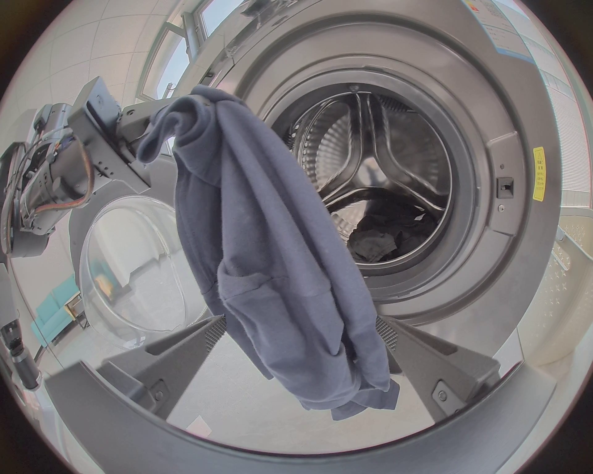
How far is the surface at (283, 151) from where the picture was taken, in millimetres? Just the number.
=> 96
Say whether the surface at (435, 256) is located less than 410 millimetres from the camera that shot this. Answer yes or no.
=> Yes.
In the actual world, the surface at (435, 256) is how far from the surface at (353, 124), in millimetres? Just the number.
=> 385
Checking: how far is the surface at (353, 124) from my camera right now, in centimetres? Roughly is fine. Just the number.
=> 36
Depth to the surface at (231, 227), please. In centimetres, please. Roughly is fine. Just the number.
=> 10
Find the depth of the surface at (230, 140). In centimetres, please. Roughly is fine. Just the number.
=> 9
